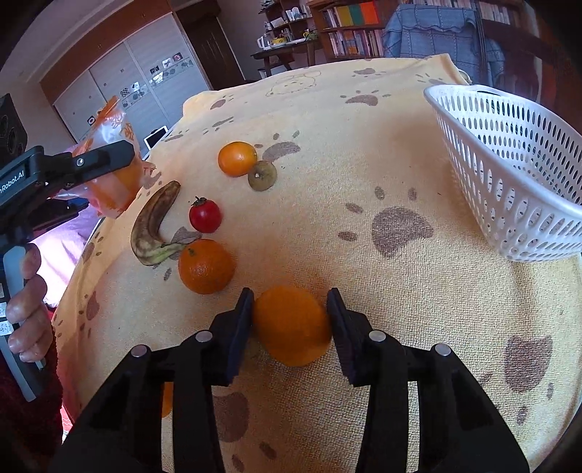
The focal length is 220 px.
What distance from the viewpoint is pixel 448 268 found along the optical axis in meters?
0.11

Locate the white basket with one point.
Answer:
[509,160]

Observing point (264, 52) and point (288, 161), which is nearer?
point (288, 161)

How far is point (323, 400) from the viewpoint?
95 mm

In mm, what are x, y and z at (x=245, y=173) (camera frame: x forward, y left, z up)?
(228, 45, 69)

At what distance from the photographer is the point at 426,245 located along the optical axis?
0.13 m

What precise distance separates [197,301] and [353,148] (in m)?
0.20

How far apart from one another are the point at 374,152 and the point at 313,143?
0.230 ft

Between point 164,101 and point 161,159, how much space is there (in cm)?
340.0

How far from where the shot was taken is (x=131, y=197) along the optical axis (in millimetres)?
125

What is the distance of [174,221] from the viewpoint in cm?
22.9

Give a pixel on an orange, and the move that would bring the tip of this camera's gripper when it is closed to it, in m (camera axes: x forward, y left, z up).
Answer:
(291,325), offset (-0.030, 0.000, -0.004)

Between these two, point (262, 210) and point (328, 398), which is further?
point (262, 210)

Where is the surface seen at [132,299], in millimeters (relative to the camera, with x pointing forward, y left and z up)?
(180, 156, -62)

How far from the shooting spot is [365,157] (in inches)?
7.59

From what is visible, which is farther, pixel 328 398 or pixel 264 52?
pixel 264 52

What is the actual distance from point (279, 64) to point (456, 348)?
126.15 inches

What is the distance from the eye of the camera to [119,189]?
11.4 cm

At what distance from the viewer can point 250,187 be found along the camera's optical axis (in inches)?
8.54
